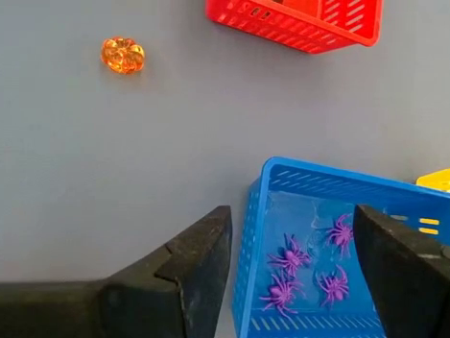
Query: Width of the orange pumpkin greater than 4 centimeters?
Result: no
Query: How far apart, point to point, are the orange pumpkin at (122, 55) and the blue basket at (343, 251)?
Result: roughly 20.4 centimeters
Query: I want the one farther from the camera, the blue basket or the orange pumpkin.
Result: the blue basket
